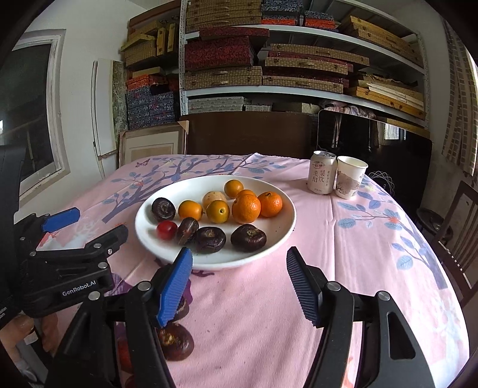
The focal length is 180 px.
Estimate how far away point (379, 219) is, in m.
0.279
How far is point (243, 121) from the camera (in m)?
1.102
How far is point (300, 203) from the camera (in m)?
0.357
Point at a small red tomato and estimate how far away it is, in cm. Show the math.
Location: (166, 230)
Edges: (163, 240), (169, 220)
Size in the image = √((169 - 163)² + (240 - 220)²) = 21 px
True size ≈ 2.9 cm
Distance = focal length × true size / size in the image = 180 × 2.9 / 21 = 24.9 cm
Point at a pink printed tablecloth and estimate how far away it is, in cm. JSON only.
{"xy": [358, 254], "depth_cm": 22.1}
